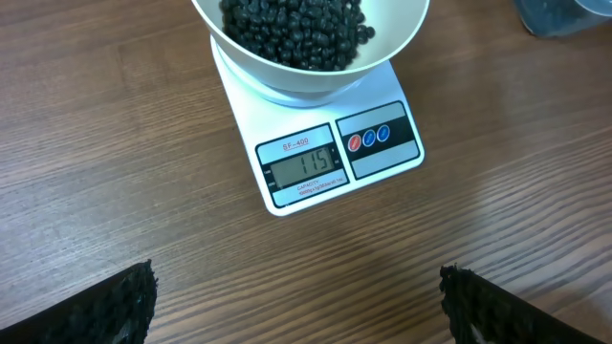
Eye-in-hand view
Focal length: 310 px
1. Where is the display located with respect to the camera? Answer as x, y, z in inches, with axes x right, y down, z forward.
(0.0, -0.2, 10.3)
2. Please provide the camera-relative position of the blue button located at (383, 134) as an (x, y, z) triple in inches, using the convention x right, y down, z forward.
(2.7, -1.4, 10.9)
